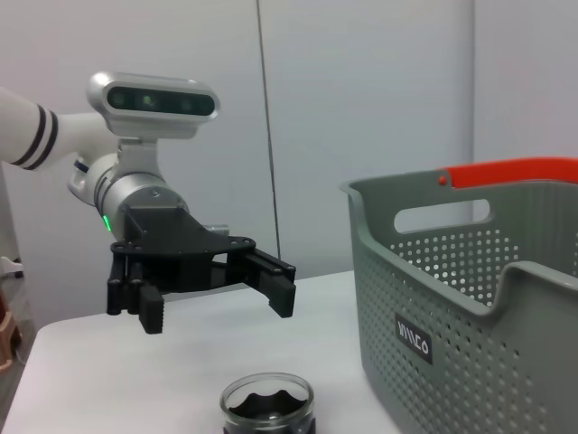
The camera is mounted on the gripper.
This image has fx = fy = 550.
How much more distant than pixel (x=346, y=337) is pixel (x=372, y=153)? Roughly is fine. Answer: roughly 258 millimeters
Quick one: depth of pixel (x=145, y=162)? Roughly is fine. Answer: roughly 473 millimeters
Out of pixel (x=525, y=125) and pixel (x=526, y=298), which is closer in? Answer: pixel (x=526, y=298)
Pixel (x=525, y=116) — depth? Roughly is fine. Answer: roughly 788 millimeters
